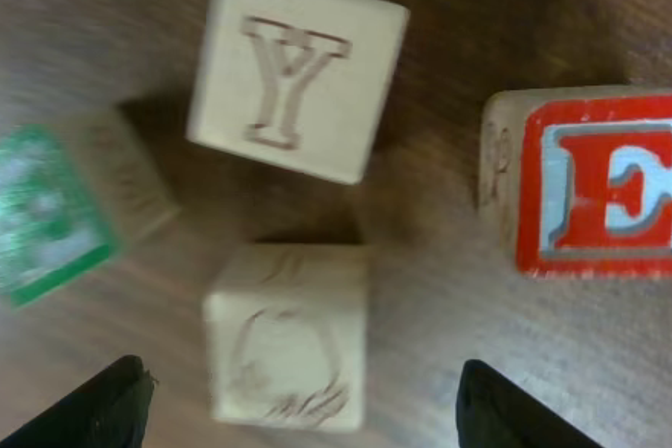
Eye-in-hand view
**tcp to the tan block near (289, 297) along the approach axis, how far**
0.6 centimeters.

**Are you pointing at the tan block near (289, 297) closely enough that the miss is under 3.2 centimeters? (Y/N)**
Y.

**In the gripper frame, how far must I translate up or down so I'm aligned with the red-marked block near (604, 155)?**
Up: 4.5 centimeters.

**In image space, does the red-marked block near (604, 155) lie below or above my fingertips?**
Above.

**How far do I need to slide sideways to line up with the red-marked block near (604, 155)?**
Right: 4.9 centimeters.

